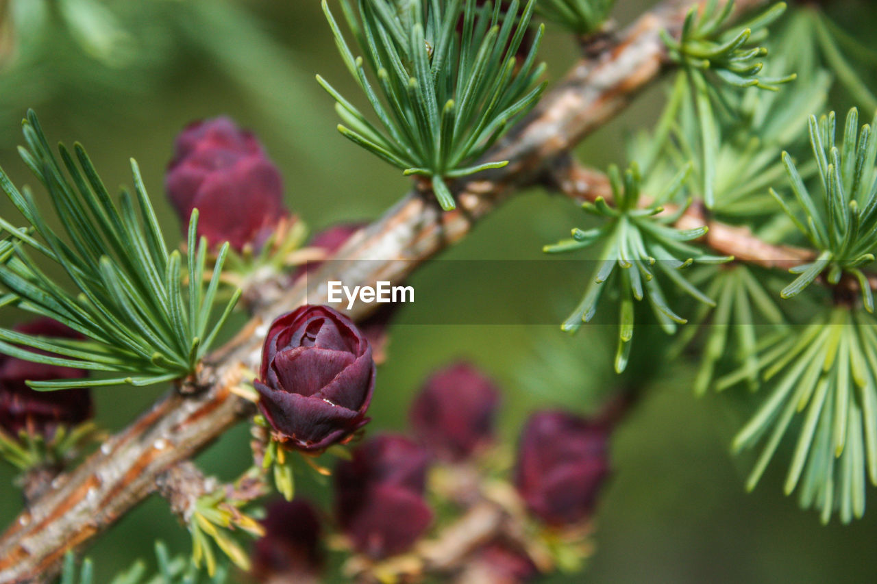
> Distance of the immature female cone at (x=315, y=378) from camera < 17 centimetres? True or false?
True
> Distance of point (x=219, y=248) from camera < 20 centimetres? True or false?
True
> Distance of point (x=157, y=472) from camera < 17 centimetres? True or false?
True
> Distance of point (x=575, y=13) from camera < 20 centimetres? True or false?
True
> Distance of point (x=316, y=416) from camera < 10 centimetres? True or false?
True
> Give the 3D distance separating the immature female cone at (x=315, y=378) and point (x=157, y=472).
That's roughly 2.1 centimetres.
